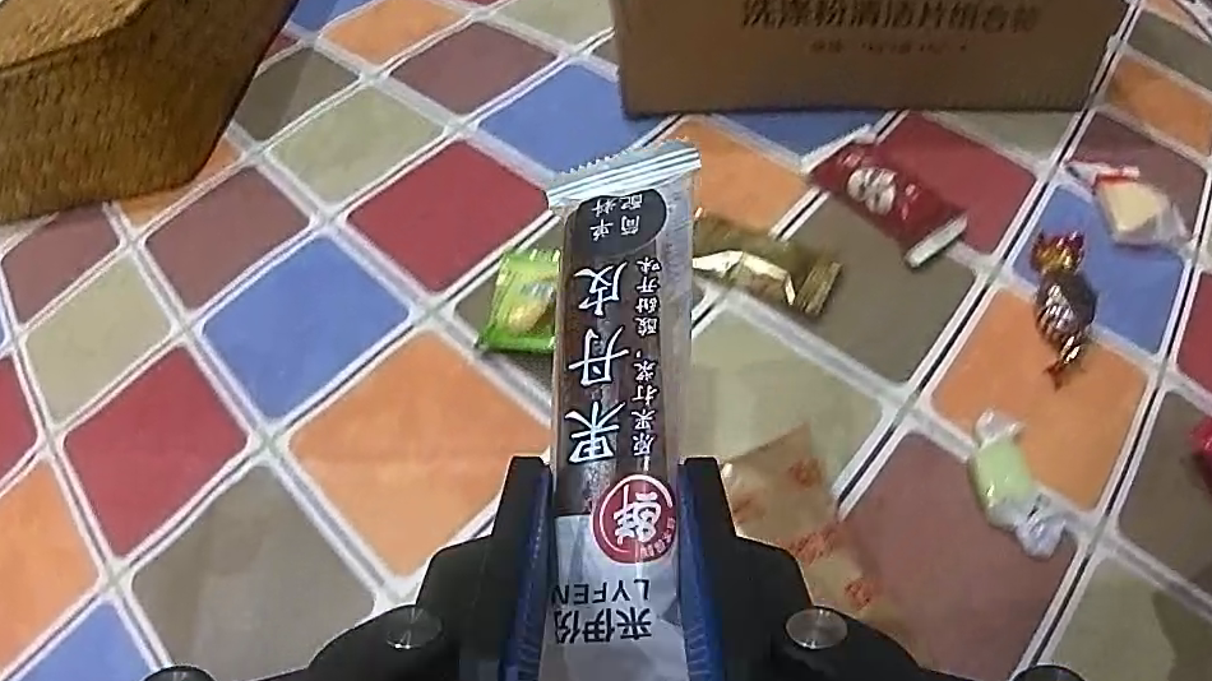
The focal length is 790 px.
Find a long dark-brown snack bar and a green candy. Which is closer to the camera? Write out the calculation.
Long dark-brown snack bar: pixel (621, 330), depth ≈ 13.1 cm
Green candy: pixel (521, 300), depth ≈ 26.4 cm
Comparison: 13.1 < 26.4
Closer: long dark-brown snack bar
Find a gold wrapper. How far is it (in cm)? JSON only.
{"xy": [767, 274], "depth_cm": 26.9}
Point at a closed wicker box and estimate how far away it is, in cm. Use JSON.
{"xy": [125, 41], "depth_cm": 28.9}
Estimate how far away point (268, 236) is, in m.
0.316
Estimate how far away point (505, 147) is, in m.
0.342
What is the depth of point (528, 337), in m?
0.257
